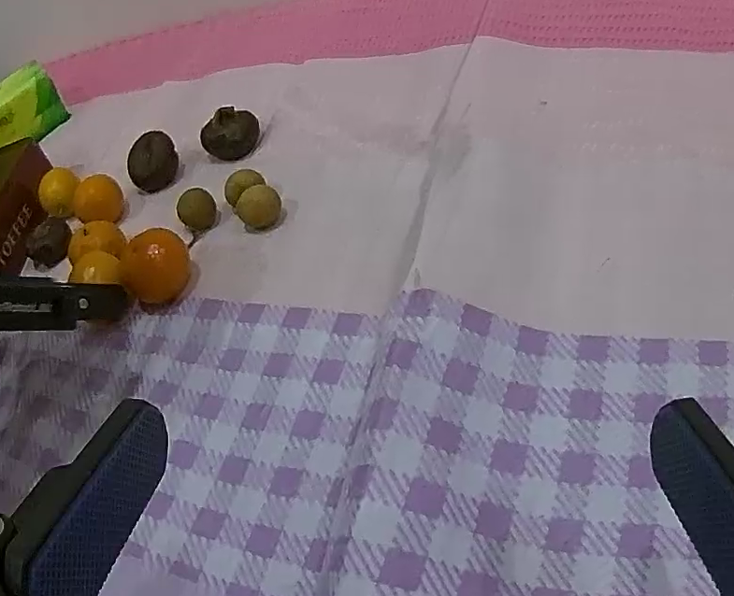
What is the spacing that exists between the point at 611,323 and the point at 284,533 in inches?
6.16

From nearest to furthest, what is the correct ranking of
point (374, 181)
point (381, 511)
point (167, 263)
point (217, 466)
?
point (381, 511)
point (217, 466)
point (167, 263)
point (374, 181)

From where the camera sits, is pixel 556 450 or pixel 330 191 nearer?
pixel 556 450

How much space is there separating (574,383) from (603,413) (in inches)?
0.70

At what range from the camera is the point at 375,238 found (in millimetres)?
294

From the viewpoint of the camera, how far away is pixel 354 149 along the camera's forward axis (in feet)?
1.147

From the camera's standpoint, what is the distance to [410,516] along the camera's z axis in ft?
0.608

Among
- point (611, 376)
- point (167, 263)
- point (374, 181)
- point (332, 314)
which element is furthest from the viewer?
point (374, 181)

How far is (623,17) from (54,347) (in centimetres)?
46.6

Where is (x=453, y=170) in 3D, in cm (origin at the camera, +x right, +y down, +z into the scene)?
(4.7, -7.0, 31.0)

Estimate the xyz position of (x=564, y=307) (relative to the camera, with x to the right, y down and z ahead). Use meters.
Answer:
(0.084, 0.005, 0.238)

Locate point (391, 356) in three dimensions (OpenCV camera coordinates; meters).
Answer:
(0.009, 0.022, 0.220)

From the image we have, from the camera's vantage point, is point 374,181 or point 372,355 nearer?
point 372,355

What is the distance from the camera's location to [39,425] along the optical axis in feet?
0.867

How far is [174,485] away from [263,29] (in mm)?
455

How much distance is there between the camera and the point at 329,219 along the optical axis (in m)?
0.313

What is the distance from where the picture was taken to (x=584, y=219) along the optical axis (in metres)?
0.265

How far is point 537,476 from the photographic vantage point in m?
0.195

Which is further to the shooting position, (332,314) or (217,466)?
(332,314)

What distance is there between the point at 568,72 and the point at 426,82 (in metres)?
0.099

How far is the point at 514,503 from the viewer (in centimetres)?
19.0

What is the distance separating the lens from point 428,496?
0.190 meters

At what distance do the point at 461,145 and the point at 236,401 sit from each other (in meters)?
0.189
